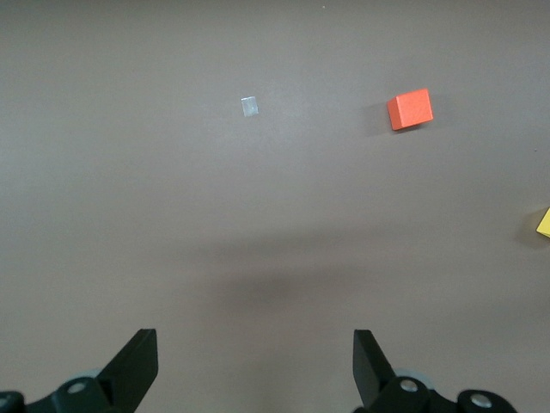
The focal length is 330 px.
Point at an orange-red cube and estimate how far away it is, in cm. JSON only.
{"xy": [409, 109], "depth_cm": 51.5}
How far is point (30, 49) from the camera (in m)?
0.55
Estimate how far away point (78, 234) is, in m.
0.59
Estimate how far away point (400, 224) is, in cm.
58.0
